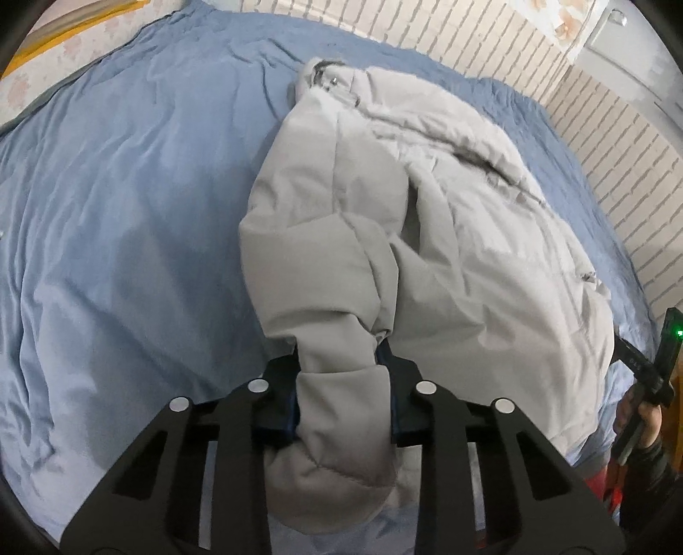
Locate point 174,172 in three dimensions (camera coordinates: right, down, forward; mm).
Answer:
(-169, -104, 210)

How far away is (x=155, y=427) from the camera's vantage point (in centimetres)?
5.1

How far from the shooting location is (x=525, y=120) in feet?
2.773

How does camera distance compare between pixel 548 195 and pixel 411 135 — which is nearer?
pixel 411 135

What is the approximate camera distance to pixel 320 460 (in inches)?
2.56

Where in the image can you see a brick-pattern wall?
(619, 170)

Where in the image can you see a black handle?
[649, 384]

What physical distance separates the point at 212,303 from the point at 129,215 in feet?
0.399

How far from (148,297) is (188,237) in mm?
61

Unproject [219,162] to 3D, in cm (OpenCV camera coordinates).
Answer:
(-12.7, -11.7, 23.2)

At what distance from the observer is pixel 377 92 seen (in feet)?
0.890

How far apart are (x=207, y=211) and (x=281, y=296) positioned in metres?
0.158

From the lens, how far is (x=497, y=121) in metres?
0.711

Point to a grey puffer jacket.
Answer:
(448, 239)

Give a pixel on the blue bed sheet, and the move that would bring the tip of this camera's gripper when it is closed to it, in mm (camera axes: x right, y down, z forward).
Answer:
(128, 192), offset (-205, -115, 49)

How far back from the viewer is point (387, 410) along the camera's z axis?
0.233 feet

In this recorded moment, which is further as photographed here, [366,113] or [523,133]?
[523,133]

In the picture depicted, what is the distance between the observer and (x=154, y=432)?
0.163ft

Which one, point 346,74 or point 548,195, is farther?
point 548,195

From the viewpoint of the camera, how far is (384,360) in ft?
0.305

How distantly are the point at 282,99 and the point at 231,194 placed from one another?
22.6 centimetres
